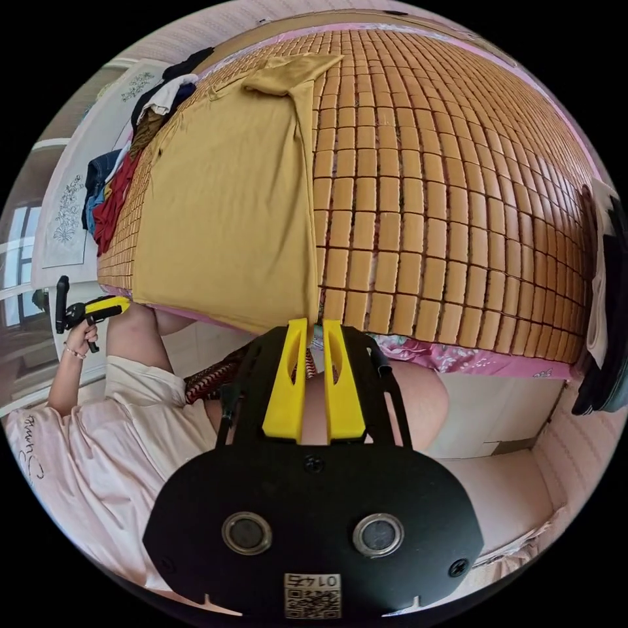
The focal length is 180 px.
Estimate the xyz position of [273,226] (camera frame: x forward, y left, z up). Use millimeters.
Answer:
(172, 43, 96)

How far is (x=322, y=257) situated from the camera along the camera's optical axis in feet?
0.54

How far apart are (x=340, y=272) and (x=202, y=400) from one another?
0.990 ft

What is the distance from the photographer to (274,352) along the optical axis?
9.0cm

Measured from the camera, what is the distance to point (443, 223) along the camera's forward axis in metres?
0.12

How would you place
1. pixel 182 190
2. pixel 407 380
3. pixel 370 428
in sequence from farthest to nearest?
pixel 182 190 > pixel 407 380 > pixel 370 428

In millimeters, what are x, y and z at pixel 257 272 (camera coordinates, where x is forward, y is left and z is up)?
(184, 61, 50)

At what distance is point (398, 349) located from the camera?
0.17 m

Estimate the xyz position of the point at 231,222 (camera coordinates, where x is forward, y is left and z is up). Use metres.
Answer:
(0.185, 0.098, 0.114)

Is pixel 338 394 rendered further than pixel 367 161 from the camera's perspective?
No

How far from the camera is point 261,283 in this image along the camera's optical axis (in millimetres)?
184

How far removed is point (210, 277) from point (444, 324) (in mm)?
257

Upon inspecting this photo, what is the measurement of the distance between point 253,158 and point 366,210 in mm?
159

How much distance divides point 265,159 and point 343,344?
0.731 ft

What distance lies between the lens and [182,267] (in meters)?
0.21

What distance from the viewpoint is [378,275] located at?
0.15 meters

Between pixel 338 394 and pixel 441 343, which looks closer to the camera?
pixel 338 394

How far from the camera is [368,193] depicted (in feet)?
0.46

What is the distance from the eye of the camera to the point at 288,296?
17.8 centimetres

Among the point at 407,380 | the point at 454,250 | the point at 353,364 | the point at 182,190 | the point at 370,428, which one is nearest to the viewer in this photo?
the point at 370,428

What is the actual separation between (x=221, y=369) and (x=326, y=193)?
0.44 metres

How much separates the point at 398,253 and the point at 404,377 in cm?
11.7

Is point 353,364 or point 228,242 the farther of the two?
point 228,242
